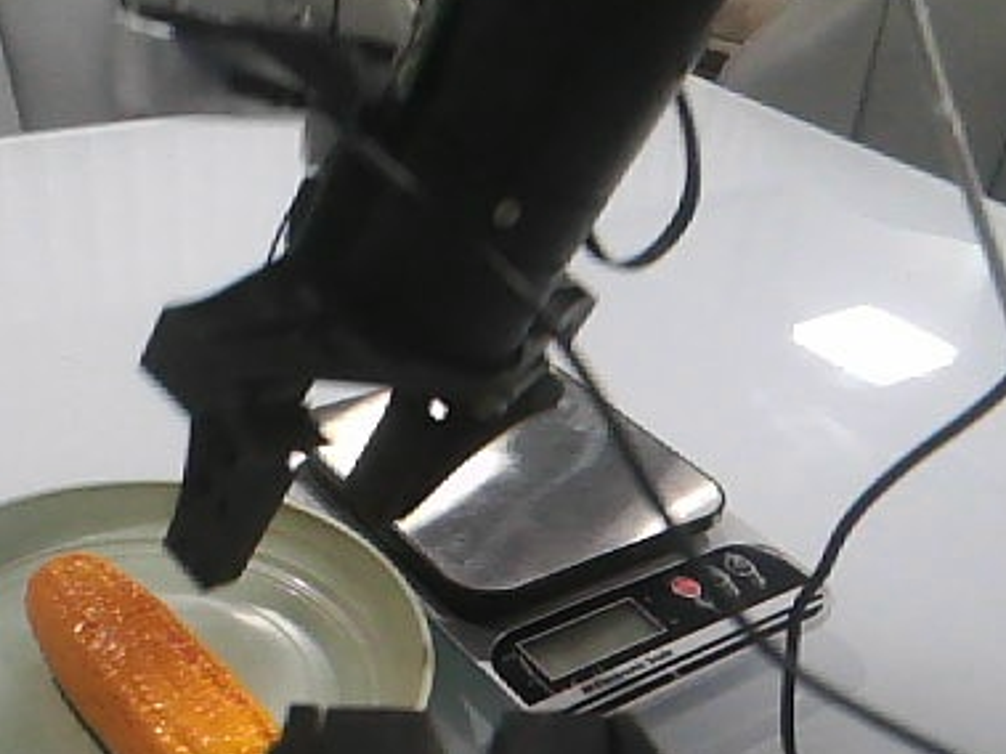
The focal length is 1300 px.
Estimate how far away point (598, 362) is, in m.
0.69
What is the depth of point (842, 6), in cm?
109.6
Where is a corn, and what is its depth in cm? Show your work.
Position in the image: (179, 723)
Endpoints: (97, 733), (205, 647)
Size in the image = sqrt((205 - 97)^2 + (733 - 647)^2) = 138 px
True size: about 4.2 cm
Depth = focal length * true size / size in the image = 1300 * 4.2 / 138 = 39.6 cm
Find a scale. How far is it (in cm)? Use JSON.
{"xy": [545, 569], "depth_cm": 47.3}
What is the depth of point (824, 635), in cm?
51.9
